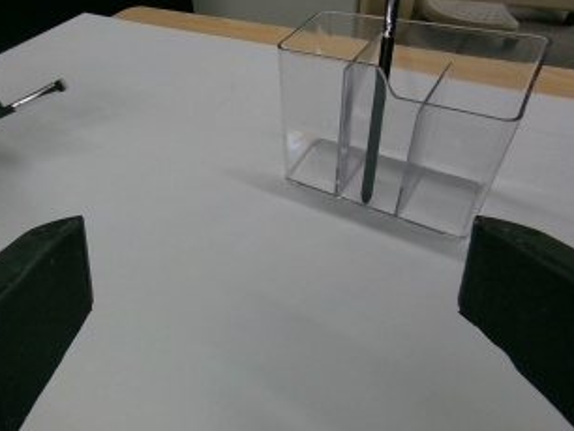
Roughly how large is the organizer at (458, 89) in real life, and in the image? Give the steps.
Actual size ≈ 12.4 cm
Edges: (280, 63), (509, 141)
Apparent size = √((509 - 280)² + (141 - 63)²) = 242 px
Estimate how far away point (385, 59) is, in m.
0.243
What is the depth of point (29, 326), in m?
0.067
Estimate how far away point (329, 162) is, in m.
0.265
